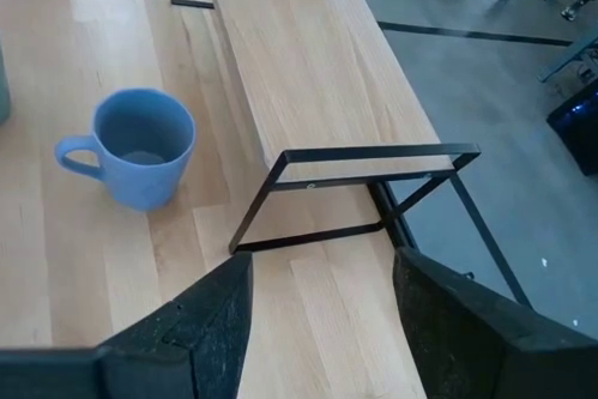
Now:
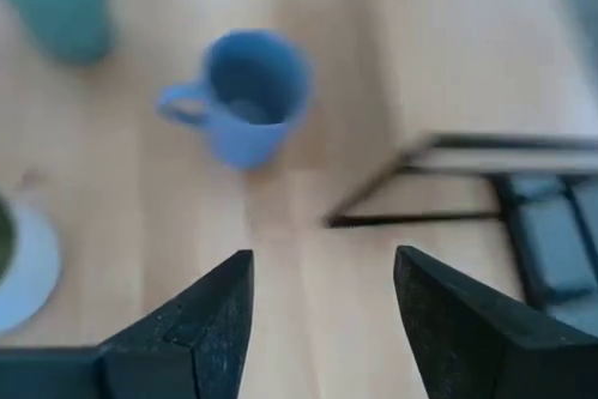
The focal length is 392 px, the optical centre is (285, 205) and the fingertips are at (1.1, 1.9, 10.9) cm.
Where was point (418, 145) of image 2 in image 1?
[278, 162]
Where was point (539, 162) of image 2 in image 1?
[390, 168]
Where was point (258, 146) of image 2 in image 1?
[154, 186]
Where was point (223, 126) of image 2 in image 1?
[119, 171]
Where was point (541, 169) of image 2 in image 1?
[394, 174]
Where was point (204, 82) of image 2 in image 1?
[95, 133]
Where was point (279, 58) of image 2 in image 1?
[163, 110]
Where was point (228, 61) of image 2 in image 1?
[118, 117]
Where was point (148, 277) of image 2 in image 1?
[57, 323]
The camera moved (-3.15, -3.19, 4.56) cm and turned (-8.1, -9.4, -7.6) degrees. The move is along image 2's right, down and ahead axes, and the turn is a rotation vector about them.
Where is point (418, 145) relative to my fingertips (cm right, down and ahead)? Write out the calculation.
Match in image 1: (278, 162)
Lens distortion: small
With the camera's turn undone = (278, 162) rotated by (8.1, 9.4, 7.6) degrees = (353, 108)
Disparity in x = 353 - 418 = -65 px
Pixels from centre = 353 - 285 = 68 px
Depth = (focal length × move right - pixels from centre × move ahead) / disparity = (392 × (-3.15) - 68 × 4.56) / (-65) = (-1234.8 - 310.08) / (-65) = -1544.88 / (-65) = 23.8 cm
Right of the camera = (x - centre x) × depth / focal length = (418 - 285) × 23.8 / 392 = 8.1 cm
Down from the camera = (y - centre y) × depth / focal length = (145 - 205) × 23.8 / 392 = -3.6 cm
Offset = (right, down, depth) - fingertips = (8.1, -3.6, 23.8) - (1.1, 1.9, 10.9) = (7.0, -5.5, 12.9) cm
Between the fingers? no
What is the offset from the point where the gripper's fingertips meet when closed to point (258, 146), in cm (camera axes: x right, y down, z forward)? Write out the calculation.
Match in image 1: (154, 186)
Lens distortion: small
With the camera's turn undone = (154, 186) rotated by (8.1, 9.4, 7.6) degrees = (228, 119)
Disparity in x = 228 - 258 = -30 px
Pixels from centre = 228 - 285 = -57 px
Depth = (focal length × move right - pixels from centre × move ahead) / disparity = (392 × (-3.15) - (-57) × 4.56) / (-30) = (-1234.8 - (-259.92)) / (-30) = -974.88 / (-30) = 32.5 cm
Right of the camera = (x - centre x) × depth / focal length = (258 - 285) × 32.5 / 392 = -2.2 cm
Down from the camera = (y - centre y) × depth / focal length = (146 - 205) × 32.5 / 392 = -4.9 cm
Offset = (right, down, depth) - fingertips = (-2.2, -4.9, 32.5) - (1.1, 1.9, 10.9) = (-3.3, -6.8, 21.6) cm
Between the fingers? no
